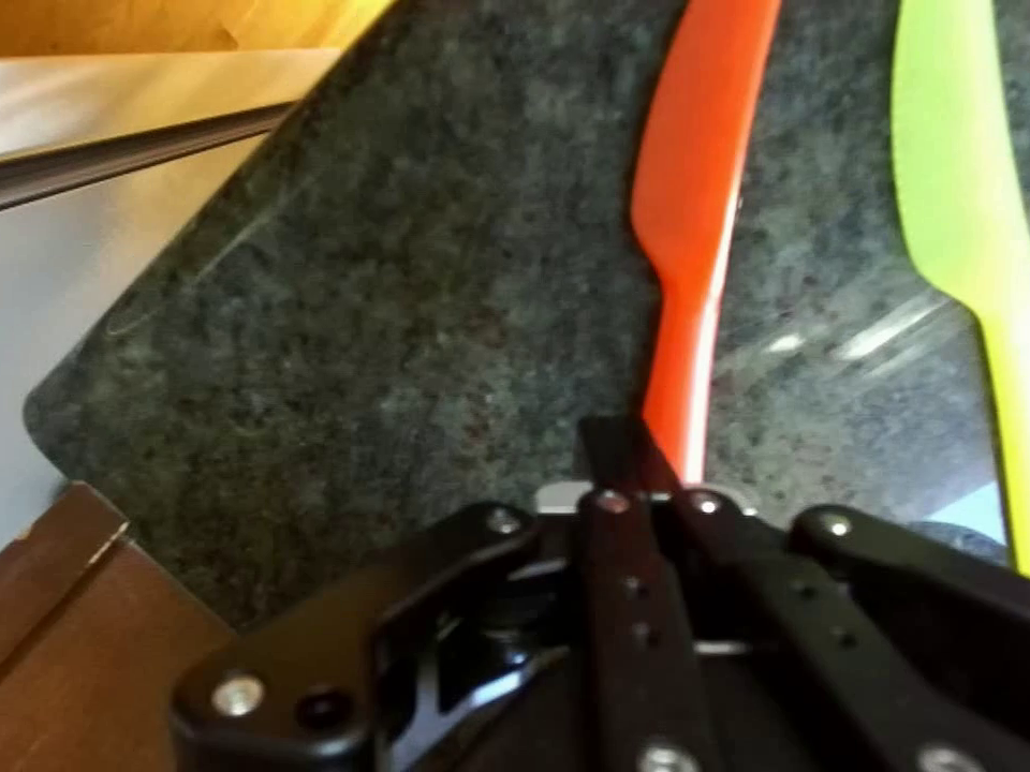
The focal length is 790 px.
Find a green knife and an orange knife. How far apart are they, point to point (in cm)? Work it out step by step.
Green knife: at (965, 204), depth ~ 17.0 cm
Orange knife: at (702, 182), depth ~ 17.4 cm
Gap in the image plane ~ 5.6 cm
Depth gap = 17.4 - 17.0 = 0.4 cm
Distance = sqrt(gap in the image plane**2 + depth gap**2) = sqrt(5.6**2 + 0.4**2) = 5.6 cm
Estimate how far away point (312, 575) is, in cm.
23.8
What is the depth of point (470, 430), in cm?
21.1
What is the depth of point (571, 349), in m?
0.20
